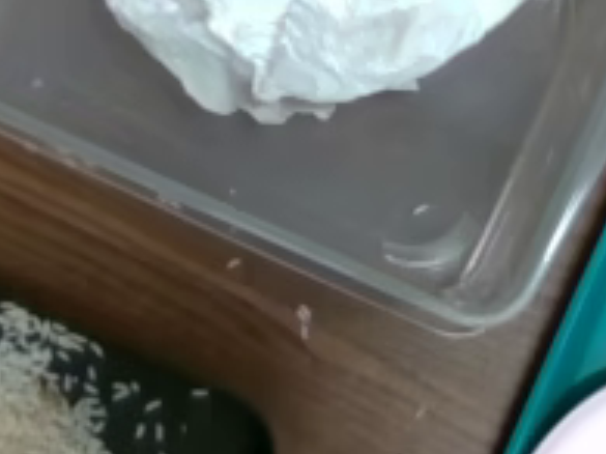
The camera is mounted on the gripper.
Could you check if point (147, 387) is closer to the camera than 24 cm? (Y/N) N
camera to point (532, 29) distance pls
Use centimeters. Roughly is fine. 43 cm
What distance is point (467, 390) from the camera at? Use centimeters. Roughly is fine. 42 cm
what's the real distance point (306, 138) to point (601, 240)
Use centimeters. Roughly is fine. 13 cm
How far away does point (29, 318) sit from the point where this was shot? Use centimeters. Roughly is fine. 43 cm
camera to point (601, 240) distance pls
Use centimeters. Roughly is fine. 41 cm
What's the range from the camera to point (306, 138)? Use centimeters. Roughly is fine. 43 cm
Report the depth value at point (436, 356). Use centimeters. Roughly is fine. 42 cm
